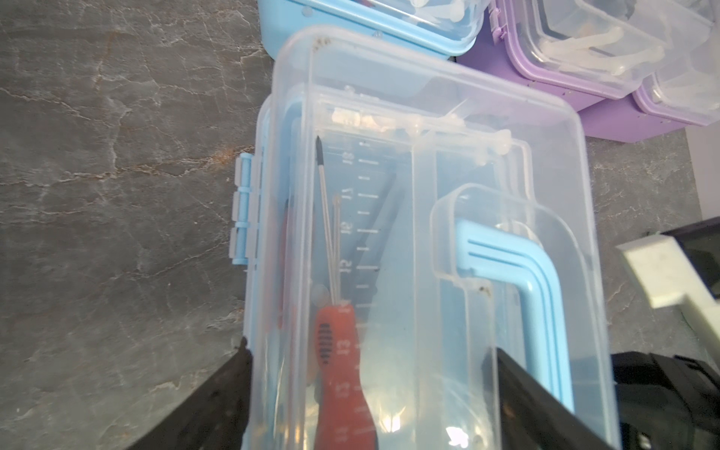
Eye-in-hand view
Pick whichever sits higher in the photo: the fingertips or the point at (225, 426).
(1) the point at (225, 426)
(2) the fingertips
(2)
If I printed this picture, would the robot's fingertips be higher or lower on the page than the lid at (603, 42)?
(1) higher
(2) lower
(2)
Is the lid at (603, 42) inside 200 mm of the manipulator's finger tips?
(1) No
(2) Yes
(1)
